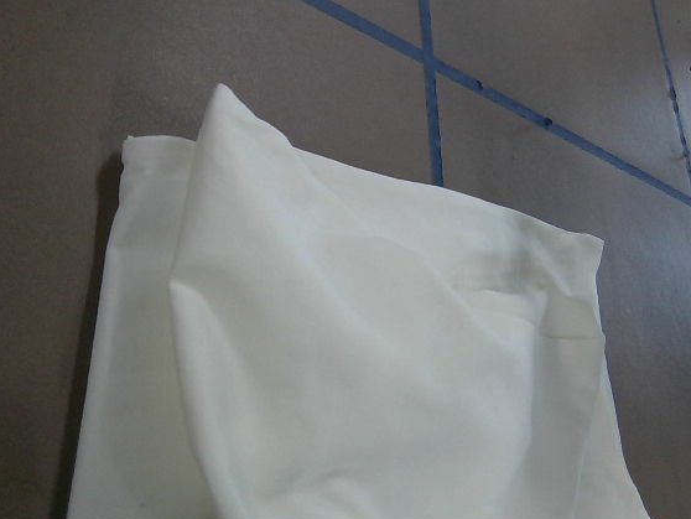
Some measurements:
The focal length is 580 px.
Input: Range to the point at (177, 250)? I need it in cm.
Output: ~20.3 centimetres
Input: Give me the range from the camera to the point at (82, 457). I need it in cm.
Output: ~17.6 centimetres
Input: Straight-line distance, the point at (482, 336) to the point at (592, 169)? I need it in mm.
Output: ~241 millimetres
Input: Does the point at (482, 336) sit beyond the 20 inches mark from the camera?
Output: no
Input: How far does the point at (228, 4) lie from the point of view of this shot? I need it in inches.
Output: ~10.4 inches
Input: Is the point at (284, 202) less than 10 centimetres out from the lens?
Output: no
